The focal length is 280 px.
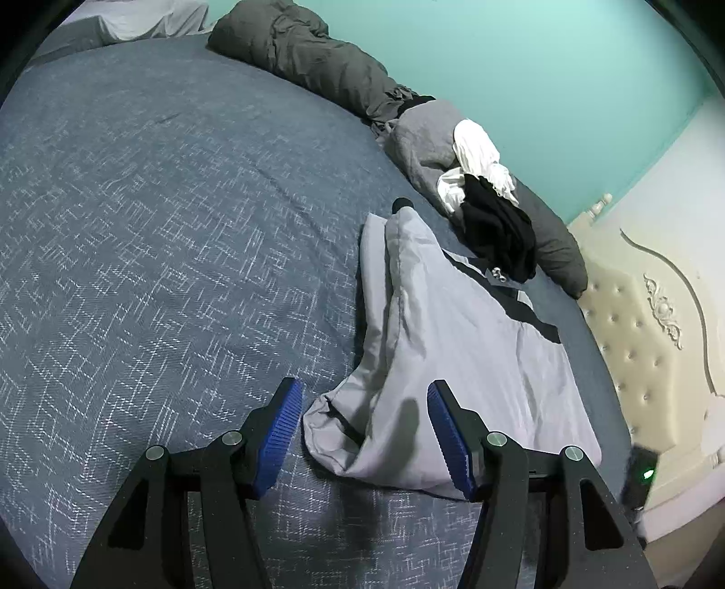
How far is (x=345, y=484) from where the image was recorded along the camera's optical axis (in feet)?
0.469

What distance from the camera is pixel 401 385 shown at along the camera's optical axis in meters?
0.152

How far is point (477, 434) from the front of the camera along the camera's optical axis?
81mm

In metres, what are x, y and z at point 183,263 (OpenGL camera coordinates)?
(-0.114, 0.030, -0.151)

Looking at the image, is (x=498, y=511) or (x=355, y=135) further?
(x=355, y=135)

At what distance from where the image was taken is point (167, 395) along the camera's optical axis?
110mm

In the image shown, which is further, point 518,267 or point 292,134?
point 518,267

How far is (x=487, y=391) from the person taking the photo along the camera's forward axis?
206mm

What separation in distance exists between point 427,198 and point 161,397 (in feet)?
1.818

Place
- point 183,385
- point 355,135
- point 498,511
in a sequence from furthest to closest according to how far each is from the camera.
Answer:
point 355,135
point 183,385
point 498,511

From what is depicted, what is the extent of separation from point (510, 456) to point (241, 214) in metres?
0.233

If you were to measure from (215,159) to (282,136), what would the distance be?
15.1 centimetres

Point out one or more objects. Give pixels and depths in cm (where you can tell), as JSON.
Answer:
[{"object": "blue patterned bed cover", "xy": [136, 227], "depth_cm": 13.7}, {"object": "dark grey duvet roll", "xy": [308, 50]}, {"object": "light grey garment", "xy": [453, 326], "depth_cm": 21.8}, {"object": "cream tufted headboard", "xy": [644, 326]}]

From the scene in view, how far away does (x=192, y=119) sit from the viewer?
23.4cm

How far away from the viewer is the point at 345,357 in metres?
0.193

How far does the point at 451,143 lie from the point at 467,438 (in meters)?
0.635

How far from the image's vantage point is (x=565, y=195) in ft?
3.743

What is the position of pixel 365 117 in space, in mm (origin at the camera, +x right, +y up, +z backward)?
(8, 518, -627)
